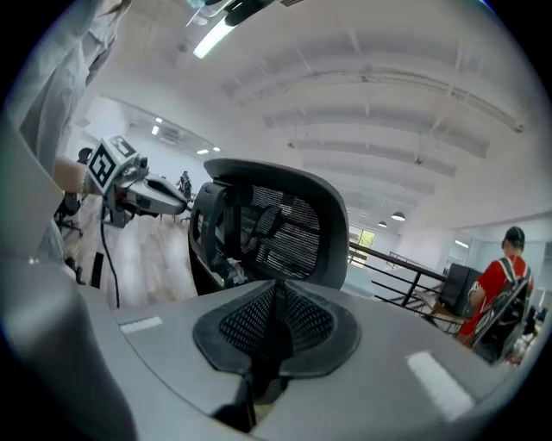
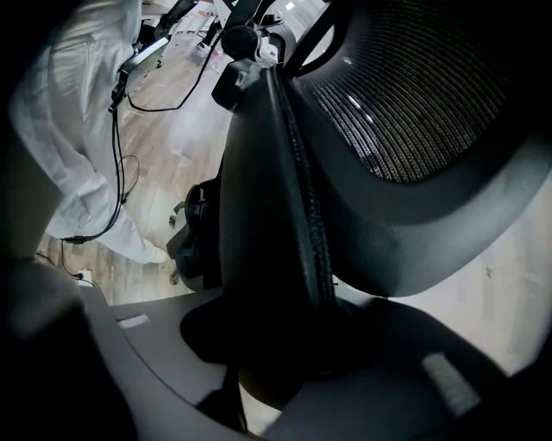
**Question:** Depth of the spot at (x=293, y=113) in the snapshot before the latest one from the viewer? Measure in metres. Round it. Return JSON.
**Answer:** {"answer_m": 2.8}

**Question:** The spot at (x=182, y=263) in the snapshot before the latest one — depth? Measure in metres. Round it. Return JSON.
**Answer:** {"answer_m": 1.6}

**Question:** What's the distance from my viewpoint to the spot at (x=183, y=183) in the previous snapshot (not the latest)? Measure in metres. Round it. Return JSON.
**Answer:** {"answer_m": 3.5}

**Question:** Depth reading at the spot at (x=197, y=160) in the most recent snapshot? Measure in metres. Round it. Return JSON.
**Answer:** {"answer_m": 1.0}

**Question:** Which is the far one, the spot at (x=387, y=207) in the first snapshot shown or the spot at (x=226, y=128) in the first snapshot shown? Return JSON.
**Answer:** {"answer": "spot at (x=387, y=207) in the first snapshot shown"}

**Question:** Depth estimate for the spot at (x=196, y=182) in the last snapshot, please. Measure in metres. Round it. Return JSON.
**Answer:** {"answer_m": 1.0}

